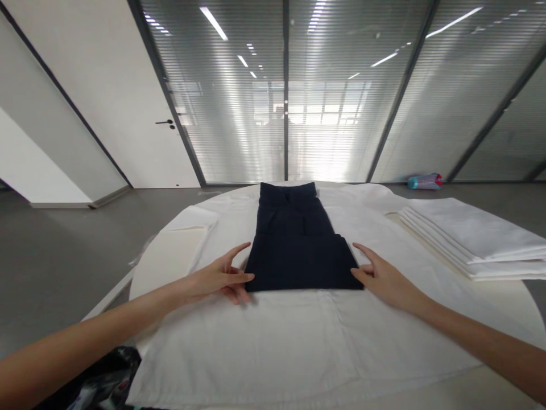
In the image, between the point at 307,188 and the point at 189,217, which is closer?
the point at 189,217

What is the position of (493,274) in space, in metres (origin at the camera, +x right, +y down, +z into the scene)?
(0.394, 0.164, 0.299)

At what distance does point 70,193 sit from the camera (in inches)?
85.01

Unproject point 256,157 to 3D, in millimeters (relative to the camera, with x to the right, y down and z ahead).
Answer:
(-424, -1714, 4932)

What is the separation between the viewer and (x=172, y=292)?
263 millimetres

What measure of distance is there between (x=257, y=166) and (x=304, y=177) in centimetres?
150.3

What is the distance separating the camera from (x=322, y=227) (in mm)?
446

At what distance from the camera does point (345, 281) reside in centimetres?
31.8

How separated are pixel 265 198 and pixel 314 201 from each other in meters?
0.163

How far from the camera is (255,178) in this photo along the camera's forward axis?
14.213 feet

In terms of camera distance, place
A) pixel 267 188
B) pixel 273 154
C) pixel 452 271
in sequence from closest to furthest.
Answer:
pixel 452 271, pixel 267 188, pixel 273 154

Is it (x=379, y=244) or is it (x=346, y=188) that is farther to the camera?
(x=346, y=188)

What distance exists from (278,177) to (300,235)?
10.253ft

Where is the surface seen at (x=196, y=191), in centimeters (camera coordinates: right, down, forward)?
(-98.5, -23.4, 238.8)

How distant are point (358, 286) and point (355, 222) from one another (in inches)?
8.93

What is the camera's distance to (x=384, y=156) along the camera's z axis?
89.44 inches

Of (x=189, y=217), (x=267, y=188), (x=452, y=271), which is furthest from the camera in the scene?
(x=267, y=188)

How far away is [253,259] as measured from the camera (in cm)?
35.7

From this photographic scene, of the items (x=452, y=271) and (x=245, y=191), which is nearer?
(x=452, y=271)

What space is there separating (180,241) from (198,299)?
0.705 feet

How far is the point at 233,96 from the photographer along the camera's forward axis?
10.612 feet

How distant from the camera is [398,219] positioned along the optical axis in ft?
1.587

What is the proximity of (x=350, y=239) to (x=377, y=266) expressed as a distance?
136mm
